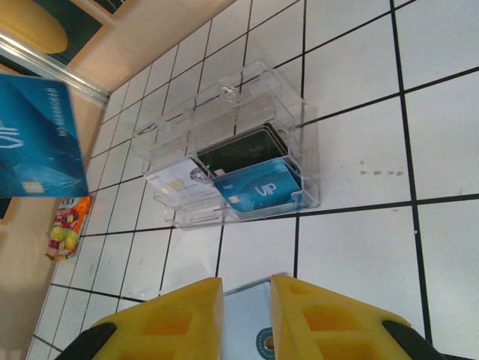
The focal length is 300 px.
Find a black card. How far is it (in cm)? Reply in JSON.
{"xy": [243, 147], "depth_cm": 26.6}
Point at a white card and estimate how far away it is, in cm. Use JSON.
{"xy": [177, 180], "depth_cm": 33.7}
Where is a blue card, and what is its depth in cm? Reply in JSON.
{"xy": [37, 142], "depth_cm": 13.1}
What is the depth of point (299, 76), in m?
0.345
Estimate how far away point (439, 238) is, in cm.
20.1
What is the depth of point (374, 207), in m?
0.237
